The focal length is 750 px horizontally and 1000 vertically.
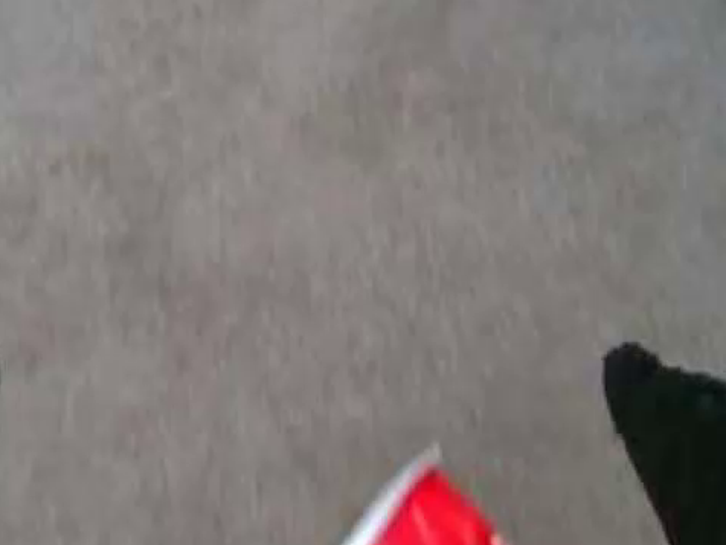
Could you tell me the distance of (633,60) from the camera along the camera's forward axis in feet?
1.399

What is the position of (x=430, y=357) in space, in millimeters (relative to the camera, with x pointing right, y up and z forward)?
(27, -27, 318)

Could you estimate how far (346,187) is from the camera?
37.4cm

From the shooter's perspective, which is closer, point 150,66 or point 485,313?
point 485,313

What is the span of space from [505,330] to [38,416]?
0.200m

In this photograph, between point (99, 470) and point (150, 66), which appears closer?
point (99, 470)

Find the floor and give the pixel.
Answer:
(195, 128)

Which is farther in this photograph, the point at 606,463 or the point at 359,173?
the point at 359,173

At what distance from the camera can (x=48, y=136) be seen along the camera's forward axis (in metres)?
0.398

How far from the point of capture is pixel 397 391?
0.308 metres

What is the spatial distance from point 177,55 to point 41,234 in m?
0.124

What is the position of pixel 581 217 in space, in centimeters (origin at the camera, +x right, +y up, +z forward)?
(9.7, 1.8, 36.3)

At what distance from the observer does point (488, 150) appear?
38.8 centimetres

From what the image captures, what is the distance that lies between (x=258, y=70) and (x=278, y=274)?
12.2cm

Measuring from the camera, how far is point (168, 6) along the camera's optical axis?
0.464m

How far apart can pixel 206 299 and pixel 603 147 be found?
0.658ft

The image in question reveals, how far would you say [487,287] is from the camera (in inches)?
13.37

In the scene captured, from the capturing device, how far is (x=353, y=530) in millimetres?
273
